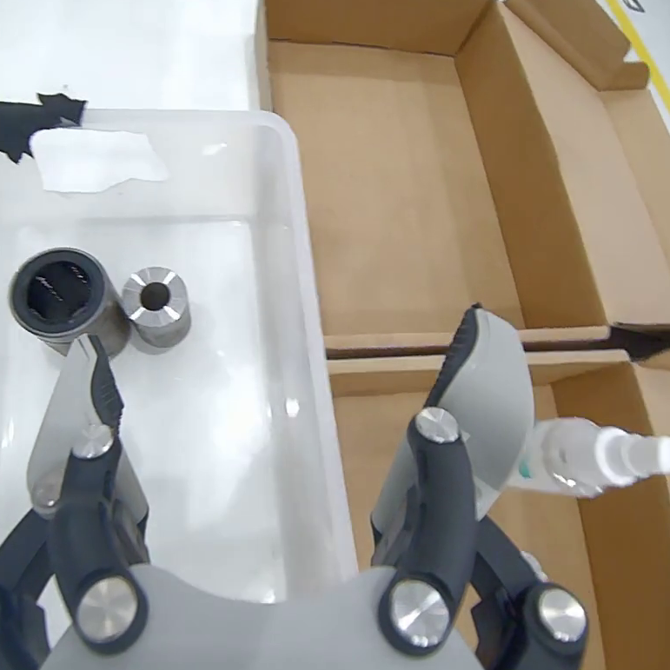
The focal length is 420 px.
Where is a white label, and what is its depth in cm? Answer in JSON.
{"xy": [96, 156], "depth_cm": 24.7}
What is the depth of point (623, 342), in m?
0.268
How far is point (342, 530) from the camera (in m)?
0.180
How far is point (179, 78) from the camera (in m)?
0.361
